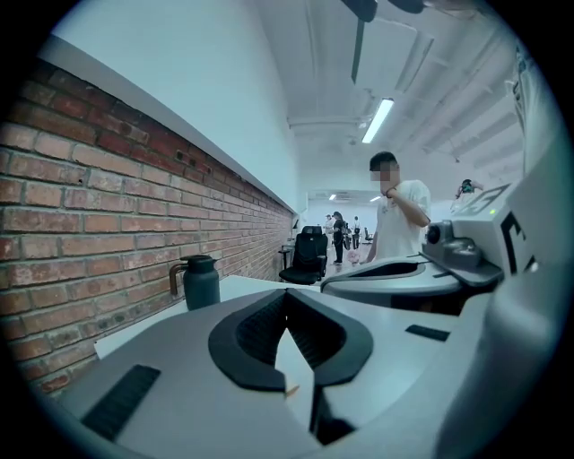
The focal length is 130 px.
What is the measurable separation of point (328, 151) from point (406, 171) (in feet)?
7.062

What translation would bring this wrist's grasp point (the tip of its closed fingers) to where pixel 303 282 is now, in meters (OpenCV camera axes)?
(0.205, 0.622, 1.431)

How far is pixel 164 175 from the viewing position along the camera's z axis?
0.384 metres

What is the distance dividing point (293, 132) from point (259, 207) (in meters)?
2.101

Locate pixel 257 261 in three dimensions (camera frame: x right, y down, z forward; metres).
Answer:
(-0.282, 0.351, 1.325)

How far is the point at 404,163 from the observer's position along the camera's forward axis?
2.659m

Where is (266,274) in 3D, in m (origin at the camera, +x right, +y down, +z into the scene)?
(-0.233, 0.592, 1.596)

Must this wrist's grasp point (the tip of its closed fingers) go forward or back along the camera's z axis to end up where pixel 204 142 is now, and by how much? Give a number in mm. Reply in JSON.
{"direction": "forward", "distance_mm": 333}

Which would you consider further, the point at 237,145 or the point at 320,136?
the point at 320,136

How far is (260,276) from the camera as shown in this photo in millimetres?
1402

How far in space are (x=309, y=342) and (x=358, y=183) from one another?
4050mm

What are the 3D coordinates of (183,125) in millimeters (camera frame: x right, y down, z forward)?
(-346, -341, 328)

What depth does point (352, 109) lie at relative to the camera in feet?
6.005

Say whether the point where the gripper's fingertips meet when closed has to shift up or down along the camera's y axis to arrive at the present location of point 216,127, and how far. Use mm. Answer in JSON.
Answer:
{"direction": "up", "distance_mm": 465}

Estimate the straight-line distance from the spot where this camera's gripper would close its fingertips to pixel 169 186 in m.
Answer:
0.583

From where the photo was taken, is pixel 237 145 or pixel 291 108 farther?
pixel 291 108

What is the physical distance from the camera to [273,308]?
87 millimetres

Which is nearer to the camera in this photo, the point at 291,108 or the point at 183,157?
the point at 183,157

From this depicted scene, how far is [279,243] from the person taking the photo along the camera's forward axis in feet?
7.045

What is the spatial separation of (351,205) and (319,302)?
502.7 centimetres

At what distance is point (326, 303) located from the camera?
7.7cm

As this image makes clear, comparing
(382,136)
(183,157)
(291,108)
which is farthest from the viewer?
(382,136)

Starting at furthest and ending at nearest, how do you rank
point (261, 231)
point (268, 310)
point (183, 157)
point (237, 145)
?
point (261, 231) > point (237, 145) > point (183, 157) > point (268, 310)

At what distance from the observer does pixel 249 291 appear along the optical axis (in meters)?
0.639

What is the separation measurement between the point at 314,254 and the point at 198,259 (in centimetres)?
175.5

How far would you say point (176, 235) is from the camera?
1.507 feet

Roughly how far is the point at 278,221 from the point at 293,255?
61.8 cm
